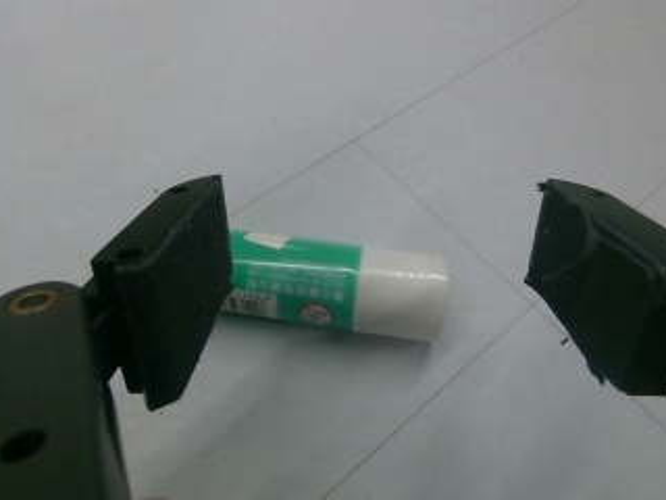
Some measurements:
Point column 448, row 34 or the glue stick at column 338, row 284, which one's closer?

The glue stick at column 338, row 284 is closer to the camera.

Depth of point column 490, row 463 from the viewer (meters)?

Its depth is about 0.126 meters.

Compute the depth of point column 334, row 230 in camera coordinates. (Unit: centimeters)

It's roughly 16.4 centimeters from the lens.

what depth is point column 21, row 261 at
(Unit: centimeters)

About 15.8 centimeters.

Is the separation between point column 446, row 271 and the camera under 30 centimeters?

Yes

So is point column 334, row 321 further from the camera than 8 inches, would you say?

No

